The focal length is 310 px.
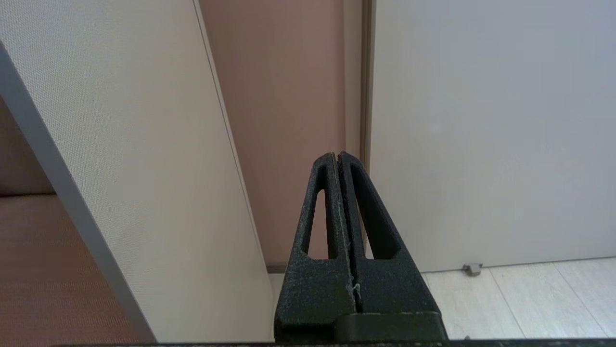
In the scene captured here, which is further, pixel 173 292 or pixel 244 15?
pixel 244 15

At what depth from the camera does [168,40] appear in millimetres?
450

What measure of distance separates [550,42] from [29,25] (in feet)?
2.773

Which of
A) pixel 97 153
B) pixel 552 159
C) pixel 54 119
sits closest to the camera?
pixel 54 119

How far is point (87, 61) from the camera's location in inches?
11.10

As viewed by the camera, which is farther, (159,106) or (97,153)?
(159,106)

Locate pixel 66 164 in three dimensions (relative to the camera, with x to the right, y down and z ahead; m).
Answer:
(-0.191, -0.010, 0.244)

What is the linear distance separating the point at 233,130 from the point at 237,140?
1.14 inches

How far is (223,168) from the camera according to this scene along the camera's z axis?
622 mm

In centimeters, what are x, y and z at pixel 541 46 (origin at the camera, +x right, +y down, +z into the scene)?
(49.2, -27.8, 65.3)

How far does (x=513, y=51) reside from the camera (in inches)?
25.95

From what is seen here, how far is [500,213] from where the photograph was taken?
855 mm

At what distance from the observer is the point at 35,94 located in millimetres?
225

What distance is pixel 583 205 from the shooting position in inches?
32.59

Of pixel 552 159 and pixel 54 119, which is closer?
pixel 54 119

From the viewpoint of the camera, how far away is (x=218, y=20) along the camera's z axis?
0.646m

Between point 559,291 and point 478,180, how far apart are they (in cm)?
40.3

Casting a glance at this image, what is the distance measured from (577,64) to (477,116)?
0.721 feet

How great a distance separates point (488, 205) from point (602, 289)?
0.397 metres

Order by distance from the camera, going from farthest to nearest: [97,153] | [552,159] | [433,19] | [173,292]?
[552,159] → [433,19] → [173,292] → [97,153]

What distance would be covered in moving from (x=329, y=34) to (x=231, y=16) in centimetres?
20.9

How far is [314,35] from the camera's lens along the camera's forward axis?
67.0 centimetres

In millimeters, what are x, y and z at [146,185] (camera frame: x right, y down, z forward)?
(-184, 9, 353)
